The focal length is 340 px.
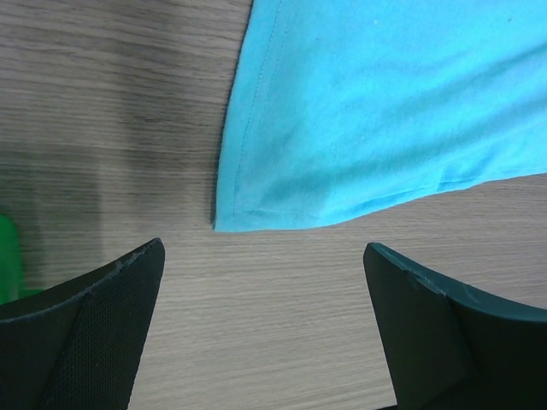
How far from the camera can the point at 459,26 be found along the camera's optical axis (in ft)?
0.599

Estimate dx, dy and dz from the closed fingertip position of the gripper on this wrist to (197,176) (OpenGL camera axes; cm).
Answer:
(-3.5, 3.4, -2.1)

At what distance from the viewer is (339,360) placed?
267mm

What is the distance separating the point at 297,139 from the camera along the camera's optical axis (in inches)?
6.98

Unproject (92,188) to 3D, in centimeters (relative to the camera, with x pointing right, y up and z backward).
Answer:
(-8.5, 0.9, -15.6)

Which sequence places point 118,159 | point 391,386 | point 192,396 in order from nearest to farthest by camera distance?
1. point 118,159
2. point 192,396
3. point 391,386

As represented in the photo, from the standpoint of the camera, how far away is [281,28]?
0.154 meters

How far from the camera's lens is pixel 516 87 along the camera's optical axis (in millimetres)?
212

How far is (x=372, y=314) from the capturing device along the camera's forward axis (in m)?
0.258

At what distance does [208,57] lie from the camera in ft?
0.491

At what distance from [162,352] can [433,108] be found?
0.222 m

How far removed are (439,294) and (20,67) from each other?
0.167 m

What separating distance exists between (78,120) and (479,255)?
29.5cm

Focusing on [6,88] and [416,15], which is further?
[416,15]

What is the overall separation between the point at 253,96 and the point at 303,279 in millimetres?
121

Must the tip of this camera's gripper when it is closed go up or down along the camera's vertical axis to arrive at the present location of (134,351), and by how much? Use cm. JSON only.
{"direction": "down", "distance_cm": 3.2}

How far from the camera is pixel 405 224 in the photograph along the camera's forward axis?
0.231 meters

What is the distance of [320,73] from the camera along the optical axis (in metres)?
0.168

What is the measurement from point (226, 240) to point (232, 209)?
20 millimetres

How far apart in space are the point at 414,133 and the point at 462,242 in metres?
0.112

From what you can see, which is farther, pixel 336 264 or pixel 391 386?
pixel 391 386

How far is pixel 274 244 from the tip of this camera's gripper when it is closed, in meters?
0.053

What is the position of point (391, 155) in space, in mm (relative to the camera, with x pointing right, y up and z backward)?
(70, 30, -200)

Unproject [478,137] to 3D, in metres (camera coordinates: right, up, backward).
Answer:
(0.133, 0.046, -0.217)

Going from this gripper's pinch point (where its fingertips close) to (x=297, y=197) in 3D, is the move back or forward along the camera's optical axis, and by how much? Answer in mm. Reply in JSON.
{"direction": "forward", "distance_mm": 41}

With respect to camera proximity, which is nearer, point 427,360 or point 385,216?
point 427,360

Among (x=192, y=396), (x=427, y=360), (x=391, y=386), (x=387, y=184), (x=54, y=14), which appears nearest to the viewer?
(x=427, y=360)
